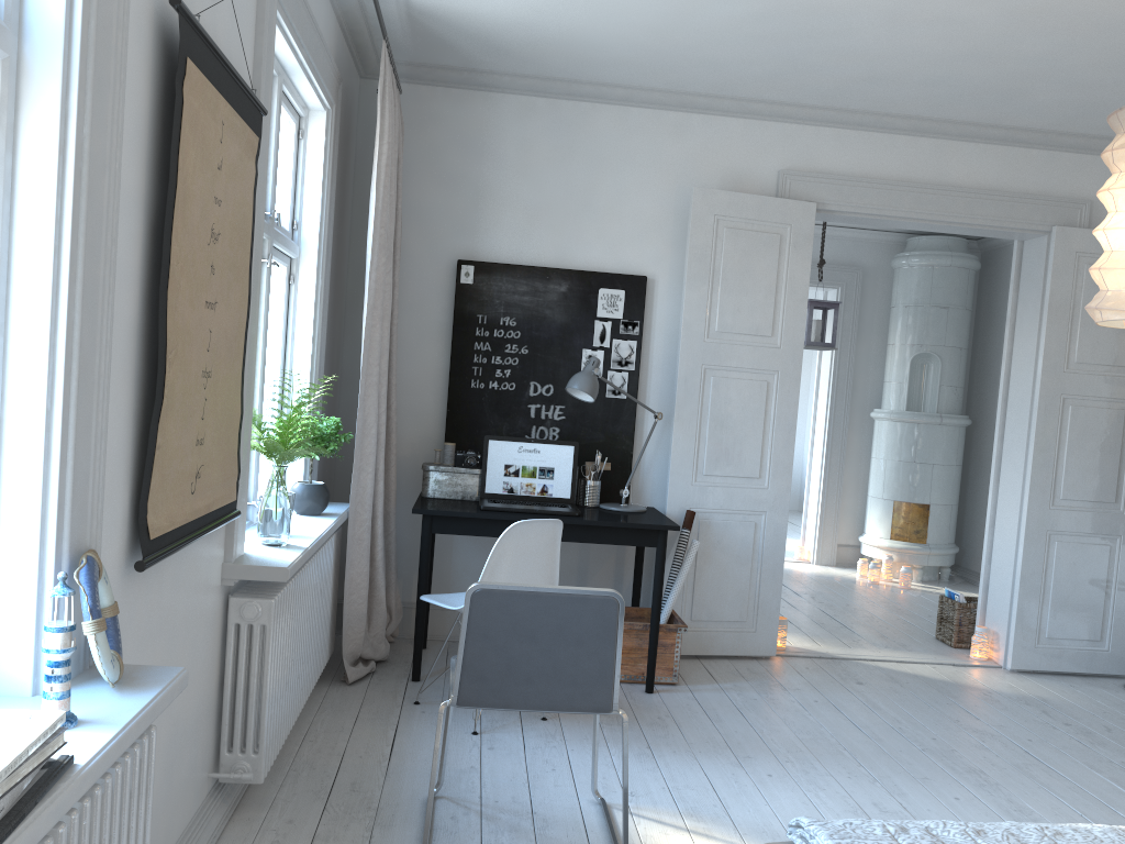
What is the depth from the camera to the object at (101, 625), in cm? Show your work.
Edges: (90, 549), (111, 686)
Physical span across the view ~ 23.8 cm
Span in the image = sqrt((111 - 90)**2 + (686 - 549)**2) = 139 px
Focal length ~ 970 px
Distance from the camera = focal length * physical span / span in the image = 970 * 23.8 / 139 = 166.1 cm
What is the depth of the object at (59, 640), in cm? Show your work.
Edges: (64, 571), (66, 728)
Physical span across the view ~ 23.7 cm
Span in the image = sqrt((66 - 64)**2 + (728 - 571)**2) = 157 px
Distance from the camera = focal length * physical span / span in the image = 970 * 23.7 / 157 = 146.4 cm
